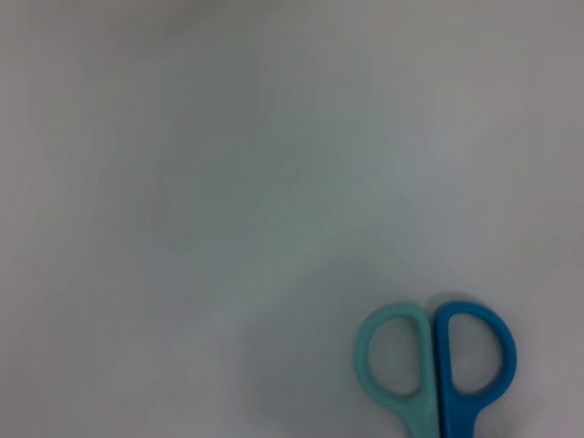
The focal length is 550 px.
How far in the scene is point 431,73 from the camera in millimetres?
195

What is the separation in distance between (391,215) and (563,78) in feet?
0.248

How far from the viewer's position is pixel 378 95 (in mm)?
196

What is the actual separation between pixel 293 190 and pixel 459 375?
0.271 feet

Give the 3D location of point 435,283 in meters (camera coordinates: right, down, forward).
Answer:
(0.046, 0.021, 0.185)

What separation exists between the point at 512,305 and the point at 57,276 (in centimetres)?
15.5

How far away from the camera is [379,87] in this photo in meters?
0.196

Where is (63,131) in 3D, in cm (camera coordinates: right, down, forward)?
(-8.5, -3.2, 20.3)

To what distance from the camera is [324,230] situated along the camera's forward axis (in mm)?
191

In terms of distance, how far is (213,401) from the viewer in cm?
18.5

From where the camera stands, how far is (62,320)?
19.3cm

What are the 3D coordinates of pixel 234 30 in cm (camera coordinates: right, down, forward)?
(-2.3, -7.0, 20.4)

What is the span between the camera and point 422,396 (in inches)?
7.09

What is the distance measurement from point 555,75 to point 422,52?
4.6 cm

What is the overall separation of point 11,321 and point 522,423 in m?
0.174

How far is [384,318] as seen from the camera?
7.26 inches

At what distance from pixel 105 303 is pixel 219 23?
4.28 inches

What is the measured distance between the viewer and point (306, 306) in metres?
0.187
